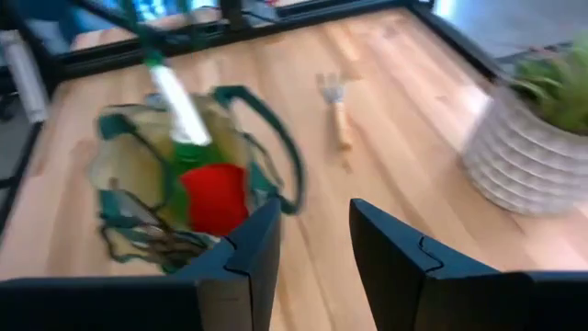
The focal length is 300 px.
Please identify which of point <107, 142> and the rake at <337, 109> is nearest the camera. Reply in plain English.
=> Point <107, 142> sits closer.
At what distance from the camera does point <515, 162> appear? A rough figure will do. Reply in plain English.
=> 29 centimeters or so.
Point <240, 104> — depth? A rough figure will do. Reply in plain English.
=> Somewhere near 49 centimeters.
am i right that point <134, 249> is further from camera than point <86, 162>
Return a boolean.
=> false
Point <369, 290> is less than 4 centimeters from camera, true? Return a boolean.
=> false
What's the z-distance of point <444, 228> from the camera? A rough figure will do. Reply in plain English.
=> 33 centimeters or so.
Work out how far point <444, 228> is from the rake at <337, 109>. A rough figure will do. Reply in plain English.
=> It's about 21 centimeters.
